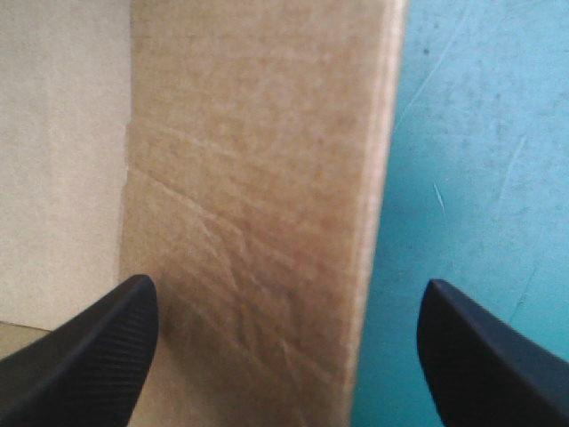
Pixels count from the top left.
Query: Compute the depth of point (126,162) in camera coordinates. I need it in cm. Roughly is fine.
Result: About 19 cm
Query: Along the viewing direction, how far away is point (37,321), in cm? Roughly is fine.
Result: About 22 cm
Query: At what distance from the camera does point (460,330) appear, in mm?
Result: About 97 mm
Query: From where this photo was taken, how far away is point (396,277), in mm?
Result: About 182 mm
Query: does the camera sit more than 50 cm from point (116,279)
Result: No
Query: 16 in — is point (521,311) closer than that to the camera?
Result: Yes
